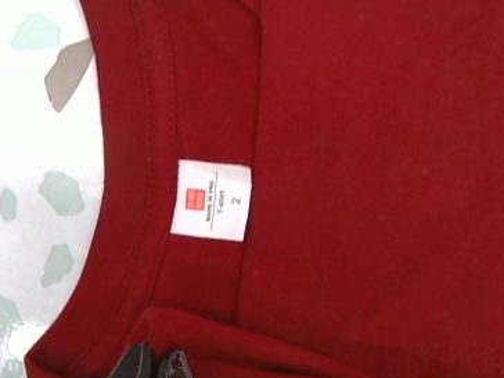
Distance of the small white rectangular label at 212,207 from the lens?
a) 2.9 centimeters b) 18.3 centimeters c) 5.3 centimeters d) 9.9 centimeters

b

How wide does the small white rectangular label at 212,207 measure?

2.4 centimeters

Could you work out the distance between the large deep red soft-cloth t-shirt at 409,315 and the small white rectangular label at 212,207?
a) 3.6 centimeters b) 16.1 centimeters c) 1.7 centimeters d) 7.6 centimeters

d

